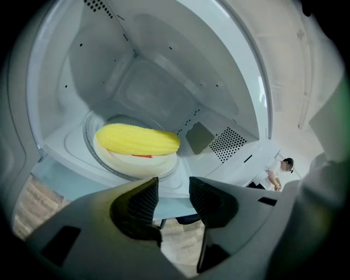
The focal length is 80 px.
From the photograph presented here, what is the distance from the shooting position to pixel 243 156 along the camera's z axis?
0.13m

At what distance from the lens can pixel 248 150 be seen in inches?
4.82

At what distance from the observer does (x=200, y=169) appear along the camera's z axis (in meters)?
0.17

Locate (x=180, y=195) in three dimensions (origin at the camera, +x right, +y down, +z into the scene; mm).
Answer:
(12, 119, 149)

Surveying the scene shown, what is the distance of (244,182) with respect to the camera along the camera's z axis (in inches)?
5.21

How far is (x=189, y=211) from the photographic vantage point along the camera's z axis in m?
0.17

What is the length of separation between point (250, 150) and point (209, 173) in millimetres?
93

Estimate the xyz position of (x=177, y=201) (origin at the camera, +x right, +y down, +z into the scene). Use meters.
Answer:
(0.007, 0.142, 0.160)

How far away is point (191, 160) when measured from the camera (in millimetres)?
199

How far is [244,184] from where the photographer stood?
13.2cm

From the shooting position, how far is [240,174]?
0.13 m

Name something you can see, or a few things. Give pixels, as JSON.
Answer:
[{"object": "glass turntable", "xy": [90, 136]}, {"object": "white plate", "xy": [143, 164]}]
